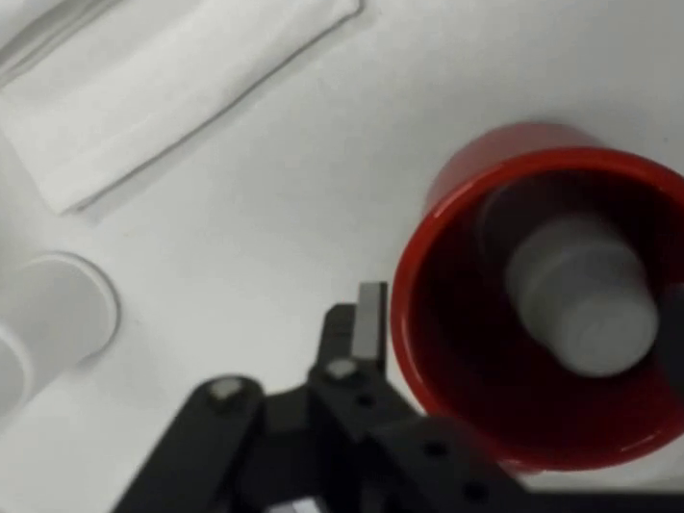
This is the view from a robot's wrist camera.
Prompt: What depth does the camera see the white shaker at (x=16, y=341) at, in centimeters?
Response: 23.9

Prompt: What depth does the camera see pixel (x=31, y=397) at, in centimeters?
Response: 24.9

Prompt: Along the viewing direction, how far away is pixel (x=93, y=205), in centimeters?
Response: 27.9

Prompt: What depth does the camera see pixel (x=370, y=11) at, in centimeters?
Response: 23.8

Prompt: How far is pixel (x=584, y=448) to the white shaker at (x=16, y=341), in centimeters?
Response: 18.1

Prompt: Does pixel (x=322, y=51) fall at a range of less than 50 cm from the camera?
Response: Yes.

